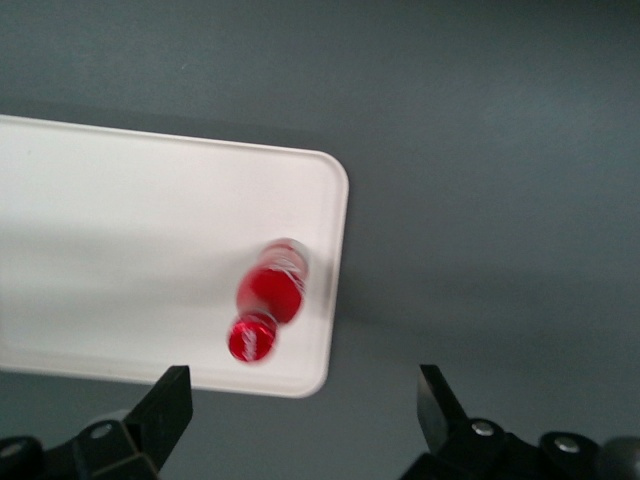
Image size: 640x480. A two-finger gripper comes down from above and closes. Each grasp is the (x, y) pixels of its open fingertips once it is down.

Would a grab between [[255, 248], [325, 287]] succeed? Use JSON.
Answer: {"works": false, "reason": "misses"}

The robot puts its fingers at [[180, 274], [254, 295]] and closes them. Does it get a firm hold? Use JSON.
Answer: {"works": false, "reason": "finger_hits_object"}

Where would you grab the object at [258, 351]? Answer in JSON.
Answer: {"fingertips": [[225, 298], [297, 321]]}

